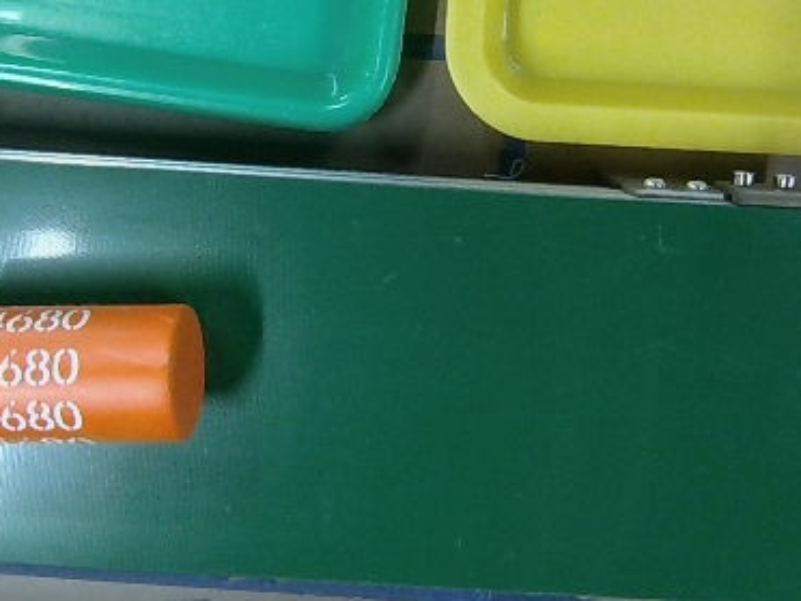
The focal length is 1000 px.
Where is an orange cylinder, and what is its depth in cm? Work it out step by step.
Pixel: (39, 371)
Endpoints: (63, 305), (65, 439)
Apparent size = √((65 - 63)² + (439 - 305)²) = 134 px
Real size ≈ 4.4 cm
Distance from the camera = focal length × real size / apparent size = 1000 × 4.4 / 134 = 32.8 cm
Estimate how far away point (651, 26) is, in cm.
39.7
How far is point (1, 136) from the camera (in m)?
0.41
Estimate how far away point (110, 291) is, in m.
0.35
